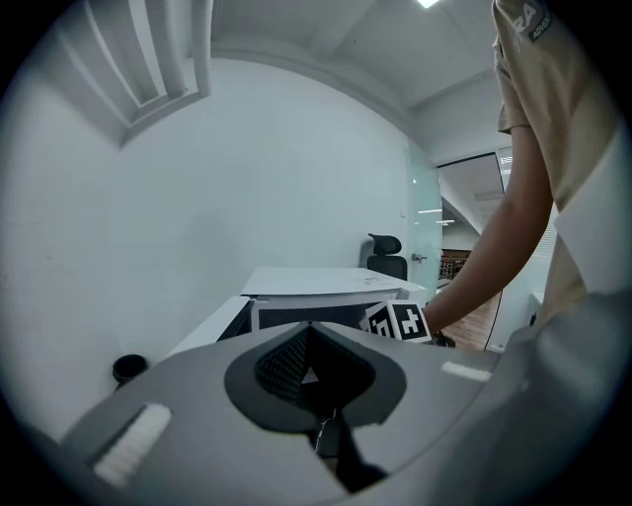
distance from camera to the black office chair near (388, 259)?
106.5cm
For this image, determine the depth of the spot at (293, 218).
89.7cm
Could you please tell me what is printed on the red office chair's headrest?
The chair is black, not red.
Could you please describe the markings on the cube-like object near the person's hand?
It has bold black-and-white square patterns that look like printed tracking markers.
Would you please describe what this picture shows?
A fisheye view over a grey gripper shows a white-walled room with a white table, an office chair, an open glass door and a person in a tan short-sleeved shirt reaching down at the right.
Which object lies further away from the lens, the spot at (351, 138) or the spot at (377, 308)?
the spot at (351, 138)
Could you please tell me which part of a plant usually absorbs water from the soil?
The roots.
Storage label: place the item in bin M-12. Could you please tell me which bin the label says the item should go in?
The label says the item should go in bin M-12.
